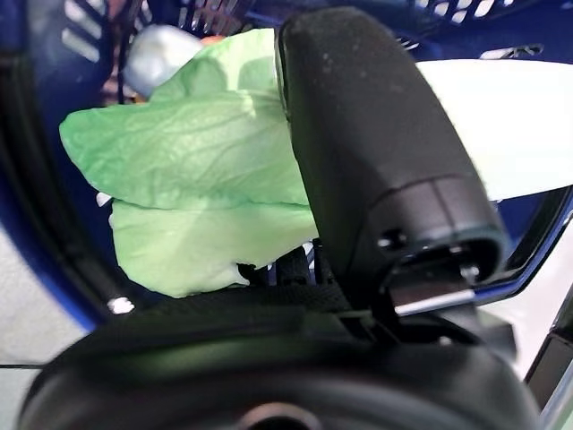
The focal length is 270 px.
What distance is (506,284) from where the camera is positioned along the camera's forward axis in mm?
252

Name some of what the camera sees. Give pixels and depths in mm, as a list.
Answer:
- pale green leafy cabbage (192,171): 126 mm

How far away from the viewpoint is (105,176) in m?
0.128

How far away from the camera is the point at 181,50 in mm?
208

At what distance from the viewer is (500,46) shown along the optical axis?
0.261 meters

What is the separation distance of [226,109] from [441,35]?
0.271 metres

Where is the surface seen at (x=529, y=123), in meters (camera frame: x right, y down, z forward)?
(0.114, -0.041, 0.125)

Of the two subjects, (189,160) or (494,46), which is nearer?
(189,160)

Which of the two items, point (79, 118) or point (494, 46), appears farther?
point (494, 46)

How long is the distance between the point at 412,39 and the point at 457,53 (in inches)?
2.10

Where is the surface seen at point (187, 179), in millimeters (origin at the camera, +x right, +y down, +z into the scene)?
(-44, -15, 127)

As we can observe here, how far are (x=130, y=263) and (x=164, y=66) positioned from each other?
0.154 meters

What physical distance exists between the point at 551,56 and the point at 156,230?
1.161 ft

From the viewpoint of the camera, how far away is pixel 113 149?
0.126 m

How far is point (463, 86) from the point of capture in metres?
0.126

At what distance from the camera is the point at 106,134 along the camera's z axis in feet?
0.410

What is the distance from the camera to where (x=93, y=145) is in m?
0.125
